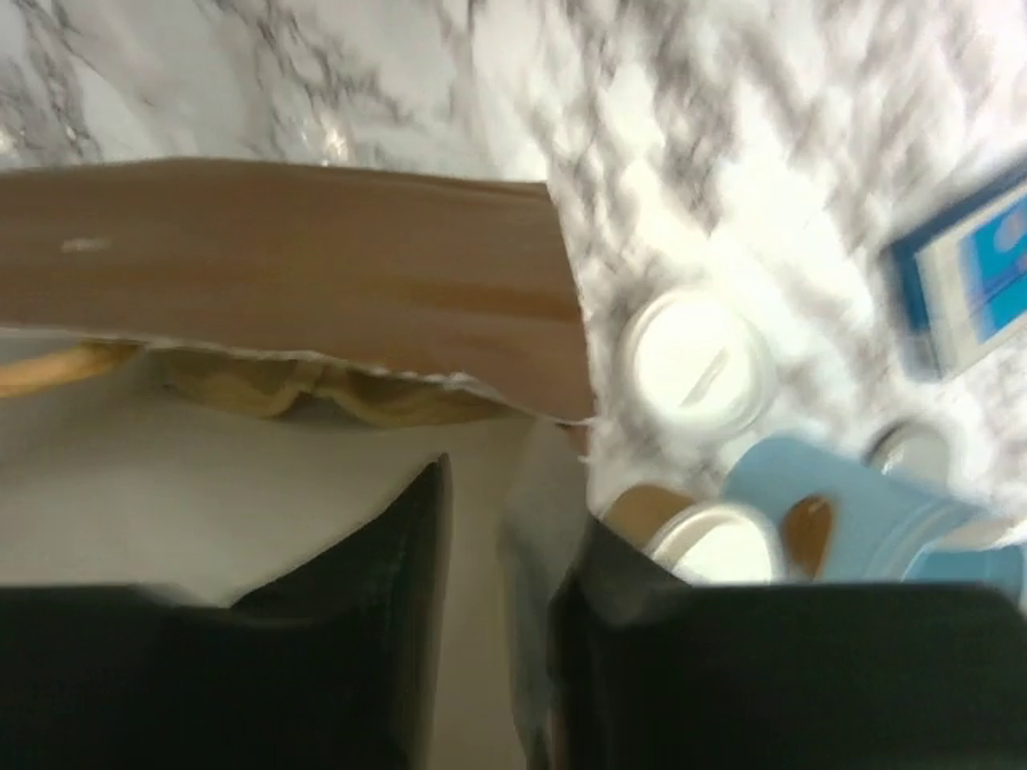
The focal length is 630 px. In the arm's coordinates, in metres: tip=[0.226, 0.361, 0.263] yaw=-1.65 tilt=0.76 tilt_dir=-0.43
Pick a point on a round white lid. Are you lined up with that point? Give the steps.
Round white lid: pixel (698, 361)
Where the gripper would land, going straight down: (380, 357)
Offset right in the image ≈ 0.197 m
Offset up in the image ≈ -0.007 m
Image right, in the arm's axes = (cos(yaw), sin(yaw)) = (cos(-1.65), sin(-1.65)) = (-0.079, -0.997)
Image up, in the arm's axes = (-sin(yaw), cos(yaw)) = (0.997, -0.079)
Move = offset right × image right + offset up × image up = 0.197 × (-0.079, -0.997) + (-0.007) × (0.997, -0.079) = (-0.023, -0.196) m
Target = tip + move = (0.226, 0.361) + (-0.023, -0.196) = (0.203, 0.165) m
Distance to move = √((-0.023)² + (-0.196)²) = 0.197 m
Lined up (within 0.02 m)? 0.197 ≥ 0.02, so no
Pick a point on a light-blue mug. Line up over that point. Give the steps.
Light-blue mug: pixel (835, 499)
Where the gripper would land, going straight down: (380, 357)
Offset right in the image ≈ 0.267 m
Offset up in the image ≈ -0.092 m
Image right, in the arm's axes = (cos(yaw), sin(yaw)) = (cos(-1.65), sin(-1.65)) = (-0.079, -0.997)
Image up, in the arm's axes = (-sin(yaw), cos(yaw)) = (0.997, -0.079)
Move = offset right × image right + offset up × image up = 0.267 × (-0.079, -0.997) + (-0.092) × (0.997, -0.079) = (-0.113, -0.259) m
Target = tip + move = (0.226, 0.361) + (-0.113, -0.259) = (0.113, 0.102) m
Distance to move = √((-0.113)² + (-0.259)²) = 0.283 m
Lined up before the move (within 0.02 m)? 0.283 ≥ 0.02, so no
